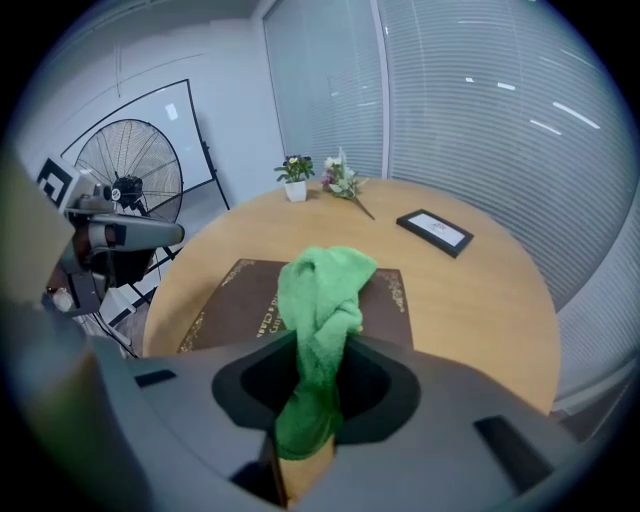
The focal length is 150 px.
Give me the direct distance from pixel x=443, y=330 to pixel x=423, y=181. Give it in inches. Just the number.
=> 27.1
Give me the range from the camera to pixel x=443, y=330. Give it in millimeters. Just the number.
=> 146
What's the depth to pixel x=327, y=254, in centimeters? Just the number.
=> 11.4
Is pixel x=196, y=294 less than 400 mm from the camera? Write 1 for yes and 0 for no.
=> 1
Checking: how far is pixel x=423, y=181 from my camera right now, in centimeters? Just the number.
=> 57.2
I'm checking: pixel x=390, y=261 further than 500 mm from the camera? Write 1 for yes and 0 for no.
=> 0
